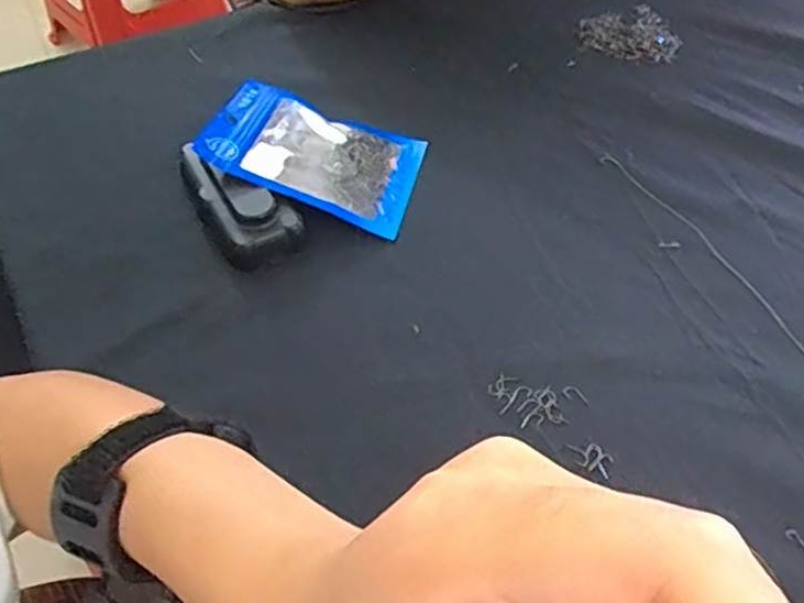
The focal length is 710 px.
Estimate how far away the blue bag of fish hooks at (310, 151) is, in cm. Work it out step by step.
Edge pixels: (205, 125), (410, 198)
Real size ≈ 14.2 cm
Size in the image = sqrt((410 - 205)^2 + (198 - 125)^2) = 218 px
Distance = focal length * real size / size in the image = 710 * 14.2 / 218 = 46.2 cm
